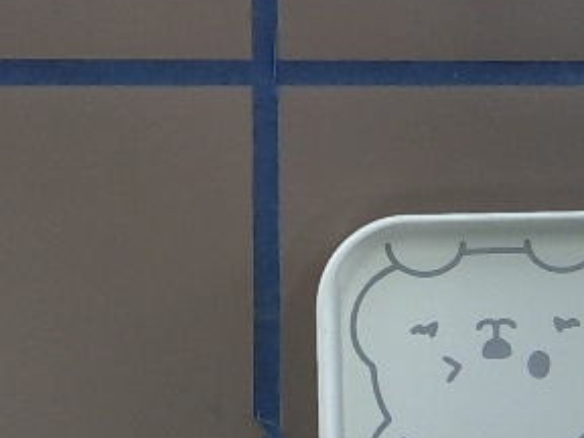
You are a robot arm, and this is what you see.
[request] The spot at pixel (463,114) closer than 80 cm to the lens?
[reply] Yep.
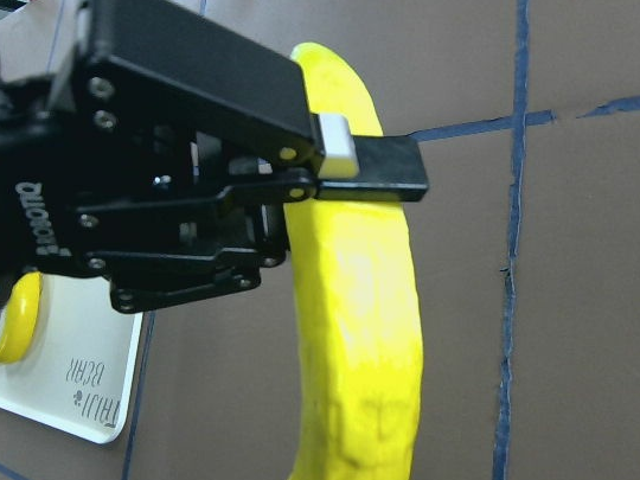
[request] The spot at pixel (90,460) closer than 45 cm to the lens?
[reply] Nope.
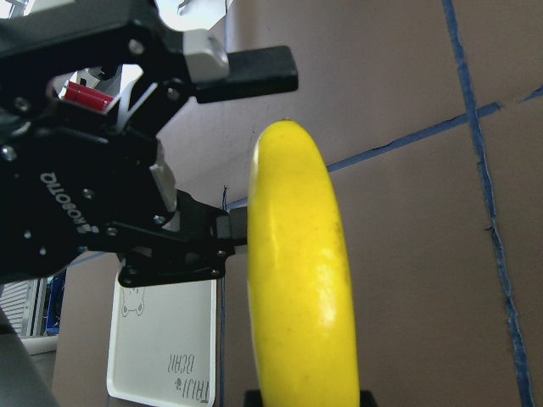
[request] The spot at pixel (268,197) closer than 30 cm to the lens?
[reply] Yep.
